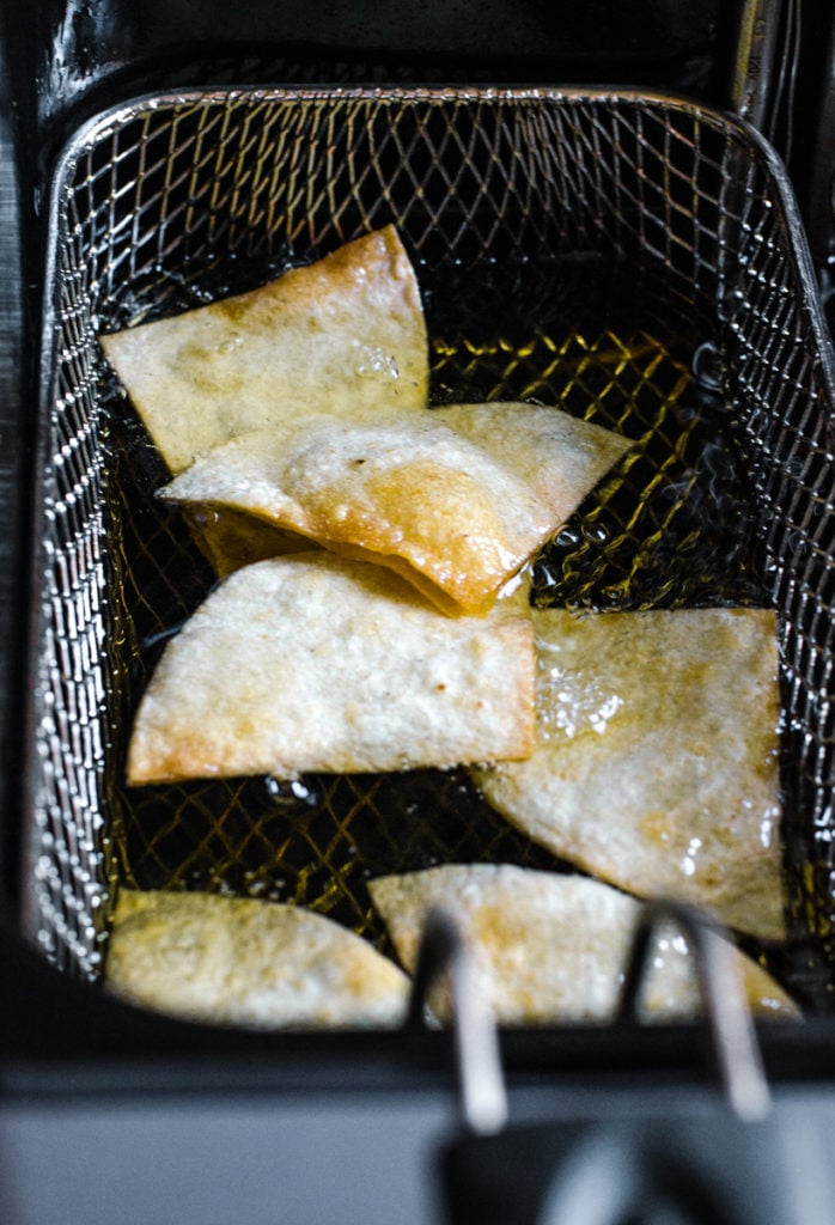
distance from the triangular tortilla piece near (415, 488) to the spot at pixel (558, 250) is roughly 127 mm
The triangular tortilla piece near (415, 488) lies at roughly 427 mm from the camera.
The distance of the spot at pixel (253, 944) from the spot at pixel (659, 471) is about 163 mm.
